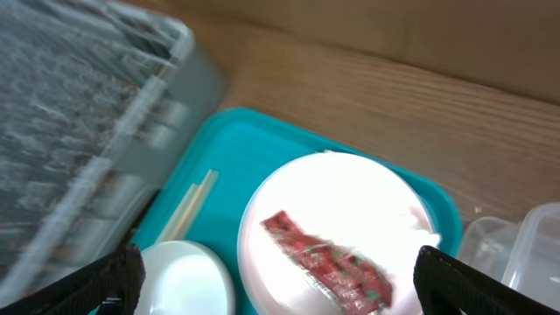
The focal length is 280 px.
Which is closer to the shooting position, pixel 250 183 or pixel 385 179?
pixel 385 179

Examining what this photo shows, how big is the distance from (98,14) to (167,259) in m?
0.35

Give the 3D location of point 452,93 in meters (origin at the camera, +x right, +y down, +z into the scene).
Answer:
(0.201, -0.072, 0.322)

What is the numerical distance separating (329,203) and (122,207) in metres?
0.22

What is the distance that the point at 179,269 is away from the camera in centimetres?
30.9

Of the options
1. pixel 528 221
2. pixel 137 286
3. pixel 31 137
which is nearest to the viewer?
pixel 137 286

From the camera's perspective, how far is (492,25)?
25.7 centimetres

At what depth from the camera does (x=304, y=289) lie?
0.28m

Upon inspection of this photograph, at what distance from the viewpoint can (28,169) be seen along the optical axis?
39.7cm

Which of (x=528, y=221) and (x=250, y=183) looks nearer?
(x=528, y=221)

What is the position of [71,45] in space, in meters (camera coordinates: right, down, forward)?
(-0.334, -0.179, 0.456)

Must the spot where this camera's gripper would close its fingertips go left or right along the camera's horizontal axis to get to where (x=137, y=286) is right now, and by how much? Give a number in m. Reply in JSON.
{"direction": "left", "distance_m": 0.046}

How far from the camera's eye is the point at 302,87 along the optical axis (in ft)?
1.21

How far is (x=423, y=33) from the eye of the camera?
29.9 centimetres

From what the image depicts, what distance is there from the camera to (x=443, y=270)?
3.13 inches

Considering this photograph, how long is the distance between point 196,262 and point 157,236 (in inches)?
2.48

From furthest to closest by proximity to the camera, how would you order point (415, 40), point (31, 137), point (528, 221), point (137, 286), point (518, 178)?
point (31, 137) > point (415, 40) > point (518, 178) > point (528, 221) > point (137, 286)

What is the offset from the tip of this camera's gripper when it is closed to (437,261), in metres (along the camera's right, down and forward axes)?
(0.047, -0.004, -0.013)

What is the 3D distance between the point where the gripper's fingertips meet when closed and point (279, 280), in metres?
0.21

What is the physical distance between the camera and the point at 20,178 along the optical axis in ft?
1.29

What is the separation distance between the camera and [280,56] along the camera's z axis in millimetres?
394

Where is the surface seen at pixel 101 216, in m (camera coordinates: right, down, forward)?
(-0.179, 0.061, 0.287)

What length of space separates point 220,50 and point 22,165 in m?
0.33

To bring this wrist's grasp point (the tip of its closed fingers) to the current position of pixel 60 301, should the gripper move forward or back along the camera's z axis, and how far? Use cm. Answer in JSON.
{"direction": "back", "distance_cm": 3.4}

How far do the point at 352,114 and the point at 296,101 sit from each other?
7.2 centimetres

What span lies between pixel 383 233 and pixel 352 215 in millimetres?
34
